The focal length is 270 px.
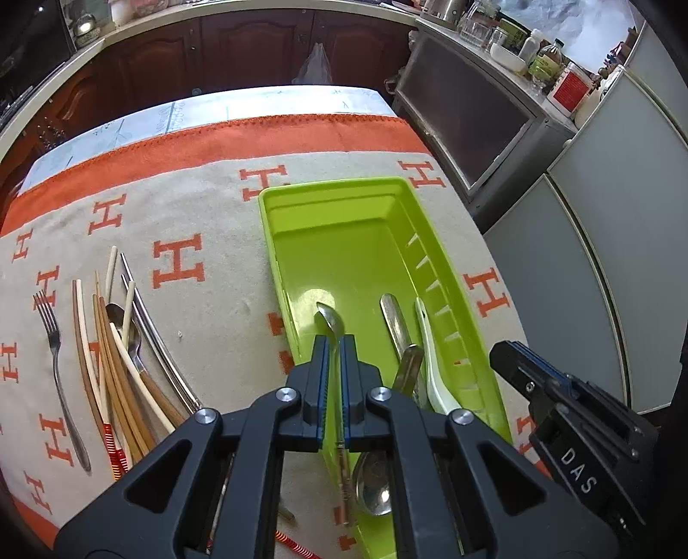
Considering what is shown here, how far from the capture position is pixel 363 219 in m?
0.228

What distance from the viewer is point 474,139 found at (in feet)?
1.877

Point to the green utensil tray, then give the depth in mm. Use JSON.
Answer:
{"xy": [340, 202], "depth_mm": 204}

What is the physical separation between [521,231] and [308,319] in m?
0.569

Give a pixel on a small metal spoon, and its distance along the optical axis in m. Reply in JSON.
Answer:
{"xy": [330, 320], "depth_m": 0.180}

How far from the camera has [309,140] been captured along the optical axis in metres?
0.275

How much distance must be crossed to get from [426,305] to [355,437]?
0.513ft

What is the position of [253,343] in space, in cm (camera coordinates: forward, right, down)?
(17.3, -5.8, 5.1)

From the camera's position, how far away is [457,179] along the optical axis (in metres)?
0.650

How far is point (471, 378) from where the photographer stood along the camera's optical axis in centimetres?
15.9

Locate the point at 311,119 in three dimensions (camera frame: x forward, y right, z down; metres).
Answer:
(0.294, -0.032, -0.190)

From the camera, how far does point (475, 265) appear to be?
0.239 metres

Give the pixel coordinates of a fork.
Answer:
(56,344)

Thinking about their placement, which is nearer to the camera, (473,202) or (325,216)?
(325,216)

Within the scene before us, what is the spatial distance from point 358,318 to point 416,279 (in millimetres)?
59

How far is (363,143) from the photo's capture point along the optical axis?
288 millimetres

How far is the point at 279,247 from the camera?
206 mm

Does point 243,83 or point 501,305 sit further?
point 243,83

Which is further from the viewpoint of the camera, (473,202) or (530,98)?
(473,202)

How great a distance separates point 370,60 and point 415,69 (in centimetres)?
17.4
